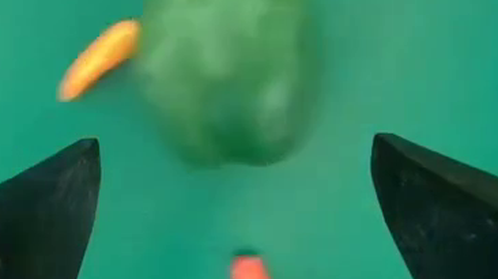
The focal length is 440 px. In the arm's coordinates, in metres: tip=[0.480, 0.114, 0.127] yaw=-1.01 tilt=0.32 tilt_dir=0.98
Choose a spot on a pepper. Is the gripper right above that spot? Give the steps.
Pepper: at (227, 59)
Spot straight below the gripper: (233, 120)
Error right in the image ≈ -0.002 m
Error up in the image ≈ 0.024 m
Image right, in the arm's axes = (cos(yaw), sin(yaw)) = (cos(-1.01), sin(-1.01)) = (0.532, -0.847)
Image up, in the arm's axes = (-sin(yaw), cos(yaw)) = (0.847, 0.532)
Move = error right × image right + error up × image up = -0.002 × (0.532, -0.847) + 0.024 × (0.847, 0.532) = (0.019, 0.014) m
Target = tip + move = (0.480, 0.114) + (0.019, 0.014) = (0.499, 0.128) m
Length of the move = √(0.019² + 0.014²) = 0.024 m
Lined up (within 0.02 m)? 0.024 ≥ 0.02, so no
